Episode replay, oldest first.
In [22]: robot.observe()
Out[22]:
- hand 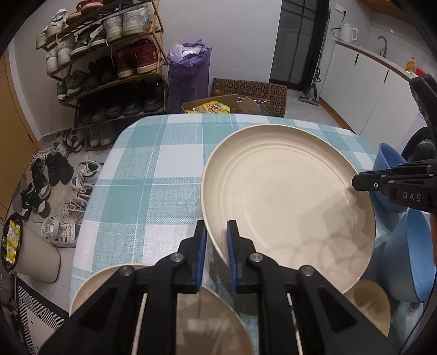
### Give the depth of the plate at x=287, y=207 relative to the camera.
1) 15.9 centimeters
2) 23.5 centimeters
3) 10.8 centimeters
1) 15.9 centimeters

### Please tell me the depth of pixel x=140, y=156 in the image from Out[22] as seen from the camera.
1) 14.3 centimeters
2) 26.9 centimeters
2) 26.9 centimeters

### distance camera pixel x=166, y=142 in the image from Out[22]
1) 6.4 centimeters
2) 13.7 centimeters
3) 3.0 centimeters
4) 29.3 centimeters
4) 29.3 centimeters

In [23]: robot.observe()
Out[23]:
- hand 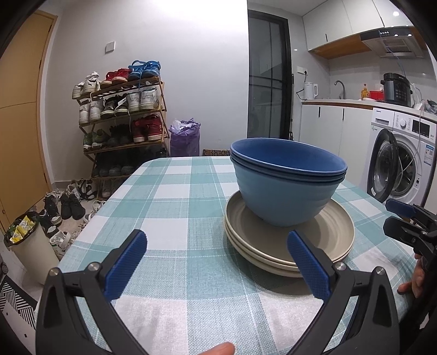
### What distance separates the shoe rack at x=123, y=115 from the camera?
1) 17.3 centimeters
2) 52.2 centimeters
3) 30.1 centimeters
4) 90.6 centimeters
4) 90.6 centimeters

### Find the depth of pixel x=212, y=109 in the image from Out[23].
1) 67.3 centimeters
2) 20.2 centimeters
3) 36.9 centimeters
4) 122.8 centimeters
4) 122.8 centimeters

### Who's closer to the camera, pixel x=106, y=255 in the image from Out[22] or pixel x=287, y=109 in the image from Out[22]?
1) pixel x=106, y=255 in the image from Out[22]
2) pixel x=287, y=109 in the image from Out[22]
1) pixel x=106, y=255 in the image from Out[22]

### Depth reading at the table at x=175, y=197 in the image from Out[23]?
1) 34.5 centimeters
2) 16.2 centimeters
1) 34.5 centimeters

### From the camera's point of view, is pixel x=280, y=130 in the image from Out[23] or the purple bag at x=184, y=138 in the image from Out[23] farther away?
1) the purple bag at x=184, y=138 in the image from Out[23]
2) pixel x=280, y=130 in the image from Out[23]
2) pixel x=280, y=130 in the image from Out[23]

